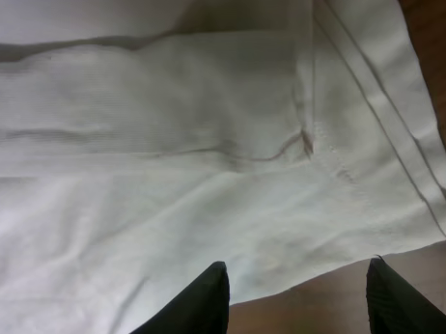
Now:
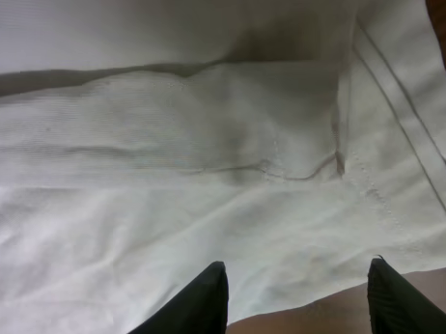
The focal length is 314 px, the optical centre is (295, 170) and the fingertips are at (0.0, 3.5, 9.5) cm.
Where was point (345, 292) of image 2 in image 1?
[321, 277]
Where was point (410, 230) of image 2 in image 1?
[383, 211]
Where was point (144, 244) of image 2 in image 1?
[109, 235]
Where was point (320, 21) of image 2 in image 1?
out of view
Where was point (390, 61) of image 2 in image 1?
[354, 35]
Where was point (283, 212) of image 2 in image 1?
[252, 197]
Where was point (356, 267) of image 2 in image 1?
[332, 252]
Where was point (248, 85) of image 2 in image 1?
[201, 59]
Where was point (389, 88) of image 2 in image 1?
[355, 63]
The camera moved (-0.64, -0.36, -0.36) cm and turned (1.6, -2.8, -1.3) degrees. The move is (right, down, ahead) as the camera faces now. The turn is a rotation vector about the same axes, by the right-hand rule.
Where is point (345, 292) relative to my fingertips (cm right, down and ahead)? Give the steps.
Same point in image 1: (321, 277)
Lens distortion: small
Corrected for the turn = (321, 277) rotated by (-1.6, 2.8, 1.3) degrees = (334, 288)
Shift in x = 334 - 345 = -11 px
Pixels from centre = 334 - 295 = 39 px
Depth = (focal length * move right - pixels from centre * move ahead) / shift = (314 * (-0.64) - 39 * (-0.36)) / (-11) = (-200.96 - (-14.04)) / (-11) = -186.92 / (-11) = 17.0 cm
Right of the camera = (x - centre x) * depth / focal length = (345 - 295) * 17.0 / 314 = 2.7 cm
Down from the camera = (y - centre y) * depth / focal length = (292 - 170) * 17.0 / 314 = 6.6 cm
From the fingertips = (right, down, depth) - fingertips = (2.7, 6.6, 17.0) - (0.0, 3.5, 9.5) = (2.7, 3.1, 7.5) cm
Between the fingers? no
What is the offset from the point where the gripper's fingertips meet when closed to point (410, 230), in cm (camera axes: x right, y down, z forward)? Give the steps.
Same point in image 1: (383, 211)
Lens distortion: small
Corrected for the turn = (383, 211) rotated by (-1.6, 2.8, 1.3) degrees = (399, 223)
Shift in x = 399 - 410 = -11 px
Pixels from centre = 399 - 295 = 104 px
Depth = (focal length * move right - pixels from centre * move ahead) / shift = (314 * (-0.64) - 104 * (-0.36)) / (-11) = (-200.96 - (-37.44)) / (-11) = -163.52 / (-11) = 14.9 cm
Right of the camera = (x - centre x) * depth / focal length = (410 - 295) * 14.9 / 314 = 5.5 cm
Down from the camera = (y - centre y) * depth / focal length = (230 - 170) * 14.9 / 314 = 2.8 cm
From the fingertips = (right, down, depth) - fingertips = (5.5, 2.8, 14.9) - (0.0, 3.5, 9.5) = (5.5, -0.7, 5.4) cm
Between the fingers? no
